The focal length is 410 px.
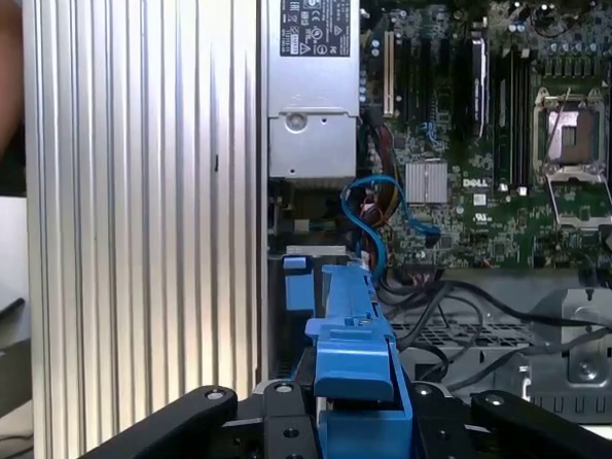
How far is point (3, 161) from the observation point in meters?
0.56

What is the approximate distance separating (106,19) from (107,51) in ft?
0.12

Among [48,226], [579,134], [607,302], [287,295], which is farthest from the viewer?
[48,226]

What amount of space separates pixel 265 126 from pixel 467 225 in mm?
257

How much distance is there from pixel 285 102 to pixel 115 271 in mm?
297

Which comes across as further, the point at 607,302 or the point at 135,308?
the point at 135,308

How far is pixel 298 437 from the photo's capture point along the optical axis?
0.293ft

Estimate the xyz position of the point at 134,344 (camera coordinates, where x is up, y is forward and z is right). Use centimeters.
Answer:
(-13.0, 46.0, -19.5)

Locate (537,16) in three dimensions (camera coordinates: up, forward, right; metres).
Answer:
(0.223, 0.423, 0.242)

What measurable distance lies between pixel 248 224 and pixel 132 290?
15.2 centimetres

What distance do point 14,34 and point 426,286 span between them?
0.59 meters

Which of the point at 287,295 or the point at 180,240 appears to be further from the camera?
the point at 180,240

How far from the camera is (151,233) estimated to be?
1.505 ft

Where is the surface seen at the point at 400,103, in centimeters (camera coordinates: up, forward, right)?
(13.3, 43.0, 10.0)

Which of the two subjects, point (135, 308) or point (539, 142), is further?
point (135, 308)

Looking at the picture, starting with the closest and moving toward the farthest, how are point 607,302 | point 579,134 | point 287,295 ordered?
point 287,295 < point 607,302 < point 579,134

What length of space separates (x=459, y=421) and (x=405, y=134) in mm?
371

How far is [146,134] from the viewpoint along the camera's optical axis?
1.511 feet

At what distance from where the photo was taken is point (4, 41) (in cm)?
52.2

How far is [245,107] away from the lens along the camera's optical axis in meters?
0.46

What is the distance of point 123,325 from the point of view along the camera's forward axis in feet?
1.51

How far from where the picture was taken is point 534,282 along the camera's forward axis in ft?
1.46

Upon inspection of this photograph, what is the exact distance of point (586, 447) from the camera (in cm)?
8.7
